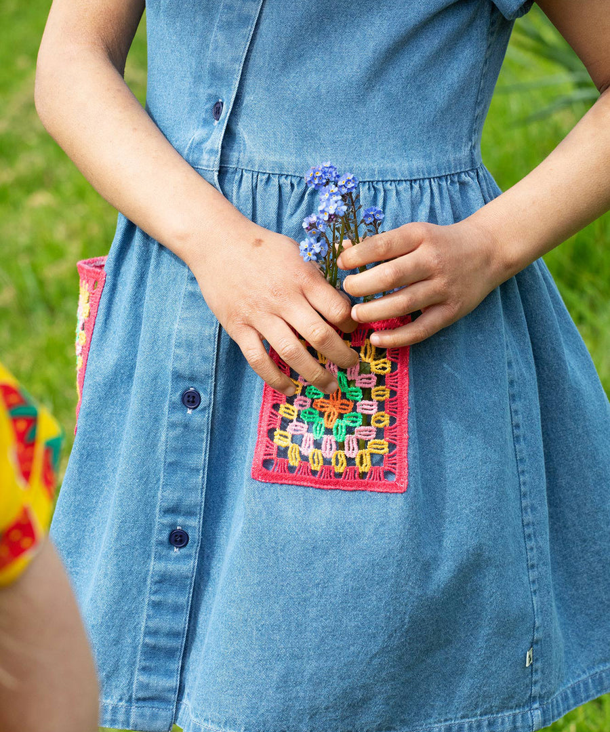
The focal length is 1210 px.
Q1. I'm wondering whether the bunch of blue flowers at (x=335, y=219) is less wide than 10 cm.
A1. yes

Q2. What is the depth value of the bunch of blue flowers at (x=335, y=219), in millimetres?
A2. That's 853 mm.

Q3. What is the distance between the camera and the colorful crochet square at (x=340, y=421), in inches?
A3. It's about 34.8 in away.

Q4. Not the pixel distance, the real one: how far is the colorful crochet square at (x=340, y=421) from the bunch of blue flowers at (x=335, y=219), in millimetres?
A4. Close to 148 mm.

